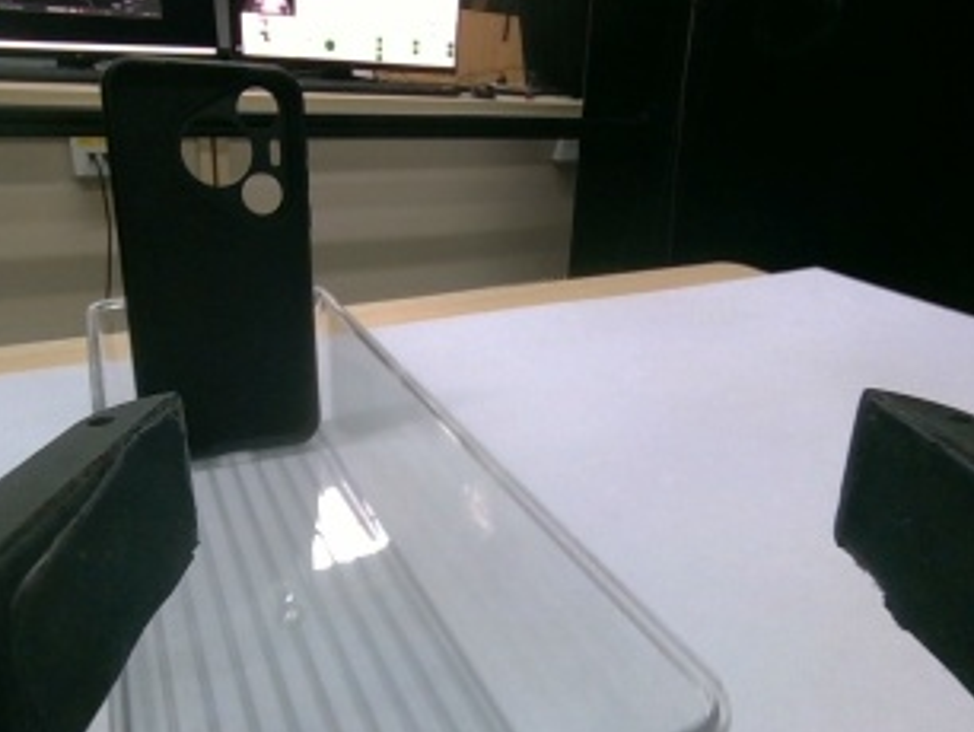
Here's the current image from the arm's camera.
The breadth of the black phone case is about 3.0 inches.
Measured along its longest side, the black phone case is about 6.4 inches.
The camera sees the black phone case at a depth of 11.5 inches.
